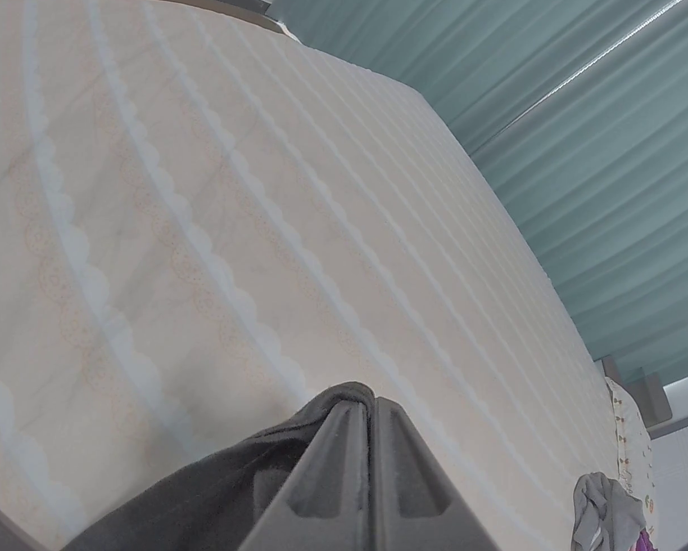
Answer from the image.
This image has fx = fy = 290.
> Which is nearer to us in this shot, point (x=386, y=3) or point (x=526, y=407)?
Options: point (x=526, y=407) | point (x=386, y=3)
point (x=526, y=407)
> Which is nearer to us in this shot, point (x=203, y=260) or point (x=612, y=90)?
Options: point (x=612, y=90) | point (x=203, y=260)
point (x=203, y=260)
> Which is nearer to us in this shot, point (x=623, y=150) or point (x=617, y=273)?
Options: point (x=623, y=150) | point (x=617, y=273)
point (x=623, y=150)
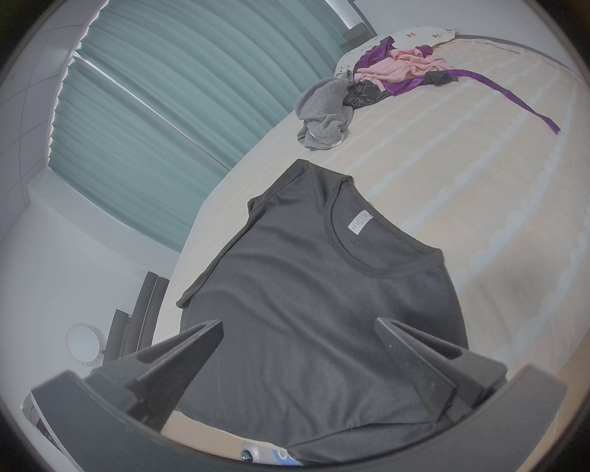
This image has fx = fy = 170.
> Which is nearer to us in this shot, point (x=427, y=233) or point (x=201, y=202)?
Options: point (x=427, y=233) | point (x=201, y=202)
point (x=427, y=233)
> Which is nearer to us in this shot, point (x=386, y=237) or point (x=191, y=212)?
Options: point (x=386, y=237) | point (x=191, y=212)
point (x=386, y=237)
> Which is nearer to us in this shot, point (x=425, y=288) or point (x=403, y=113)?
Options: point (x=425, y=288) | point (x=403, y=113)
point (x=425, y=288)
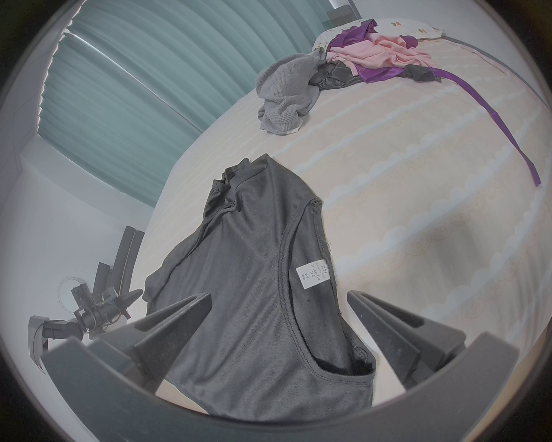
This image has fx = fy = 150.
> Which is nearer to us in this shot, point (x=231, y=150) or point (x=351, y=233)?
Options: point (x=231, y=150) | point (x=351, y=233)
point (x=351, y=233)
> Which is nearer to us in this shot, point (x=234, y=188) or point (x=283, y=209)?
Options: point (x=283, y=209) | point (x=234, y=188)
point (x=283, y=209)
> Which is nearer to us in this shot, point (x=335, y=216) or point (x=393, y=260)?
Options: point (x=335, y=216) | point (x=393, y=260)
point (x=393, y=260)
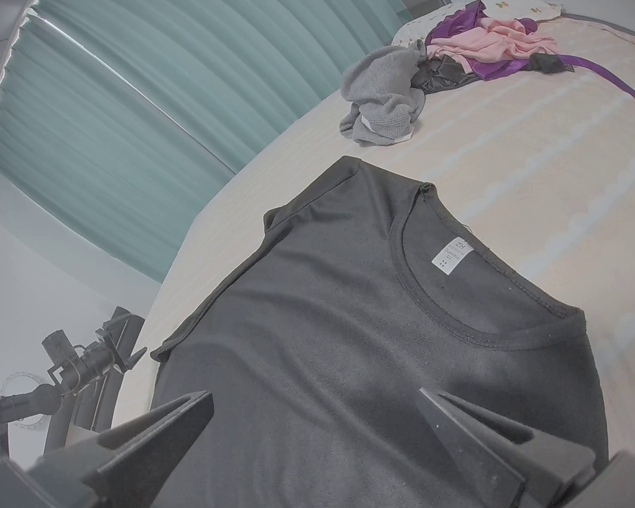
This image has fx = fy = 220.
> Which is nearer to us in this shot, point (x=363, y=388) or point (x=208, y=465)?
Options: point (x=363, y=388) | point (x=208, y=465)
point (x=363, y=388)
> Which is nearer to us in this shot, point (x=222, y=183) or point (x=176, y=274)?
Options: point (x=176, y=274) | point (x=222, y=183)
point (x=176, y=274)
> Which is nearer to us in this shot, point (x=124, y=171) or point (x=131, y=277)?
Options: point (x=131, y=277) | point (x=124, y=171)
point (x=124, y=171)
